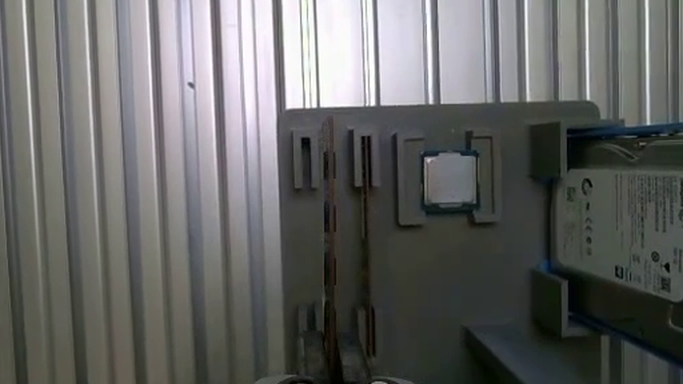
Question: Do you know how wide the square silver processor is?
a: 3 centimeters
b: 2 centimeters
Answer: a: 3 centimeters

